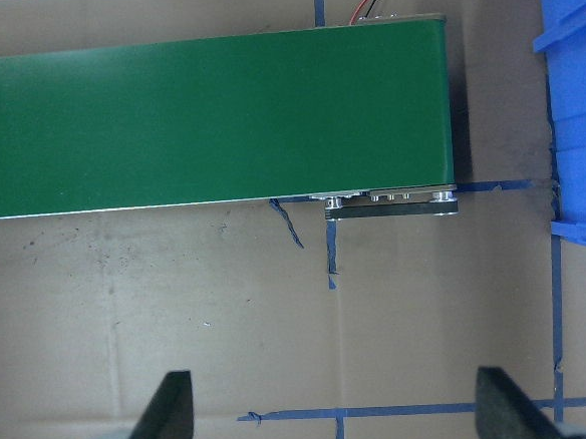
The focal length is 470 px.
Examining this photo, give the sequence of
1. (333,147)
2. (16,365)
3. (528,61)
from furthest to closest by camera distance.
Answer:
1. (16,365)
2. (528,61)
3. (333,147)

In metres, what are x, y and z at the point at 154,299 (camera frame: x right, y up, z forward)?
(-0.152, -0.087, 0.515)

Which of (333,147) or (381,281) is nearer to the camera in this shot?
(333,147)

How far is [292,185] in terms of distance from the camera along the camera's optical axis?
16.76 inches

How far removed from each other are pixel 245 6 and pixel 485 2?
250 millimetres

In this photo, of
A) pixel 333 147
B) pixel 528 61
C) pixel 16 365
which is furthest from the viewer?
pixel 16 365

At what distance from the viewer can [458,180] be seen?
491 mm

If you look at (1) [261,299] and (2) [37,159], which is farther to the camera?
(1) [261,299]

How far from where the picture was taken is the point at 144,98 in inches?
16.89

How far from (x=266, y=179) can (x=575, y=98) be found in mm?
298

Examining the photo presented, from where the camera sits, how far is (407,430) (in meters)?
0.512

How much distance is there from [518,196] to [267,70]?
29.2 cm

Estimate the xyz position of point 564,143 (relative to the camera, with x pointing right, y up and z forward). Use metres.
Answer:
(0.272, 0.076, 0.462)

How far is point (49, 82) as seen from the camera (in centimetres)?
43.2

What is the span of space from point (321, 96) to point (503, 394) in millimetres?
337

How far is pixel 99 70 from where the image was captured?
42.9 centimetres

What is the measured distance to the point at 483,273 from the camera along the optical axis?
1.631 feet

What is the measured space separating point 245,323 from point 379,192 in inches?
8.25

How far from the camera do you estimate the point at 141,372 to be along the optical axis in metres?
0.521

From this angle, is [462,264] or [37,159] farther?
[462,264]

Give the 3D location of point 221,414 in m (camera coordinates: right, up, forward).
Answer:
(-0.079, -0.216, 0.520)

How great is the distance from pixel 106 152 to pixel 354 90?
0.235 meters

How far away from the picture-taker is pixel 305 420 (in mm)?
517
